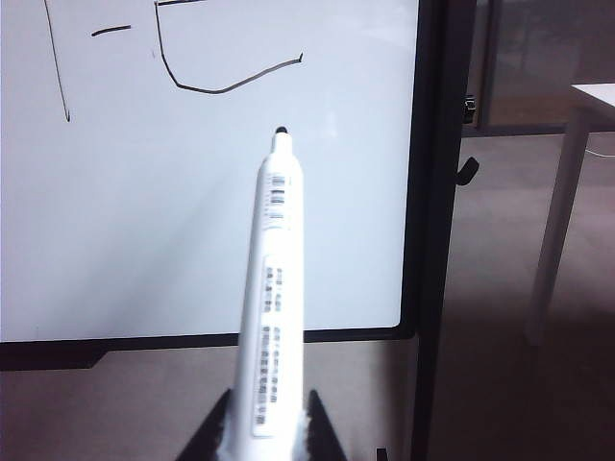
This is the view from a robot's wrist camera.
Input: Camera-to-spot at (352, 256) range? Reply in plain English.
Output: Roughly 42.2 centimetres.
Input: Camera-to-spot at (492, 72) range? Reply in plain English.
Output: Roughly 286.5 centimetres.
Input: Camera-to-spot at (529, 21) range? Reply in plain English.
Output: Roughly 271.4 centimetres.
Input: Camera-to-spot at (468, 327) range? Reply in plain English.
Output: Roughly 147.1 centimetres.
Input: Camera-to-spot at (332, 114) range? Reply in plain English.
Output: Roughly 35.6 centimetres.
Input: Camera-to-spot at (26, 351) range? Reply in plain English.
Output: Roughly 46.0 centimetres.
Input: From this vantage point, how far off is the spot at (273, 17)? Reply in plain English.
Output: Looks like 32.2 centimetres.
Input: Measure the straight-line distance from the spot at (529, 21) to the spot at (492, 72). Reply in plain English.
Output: They're about 34.9 centimetres apart.
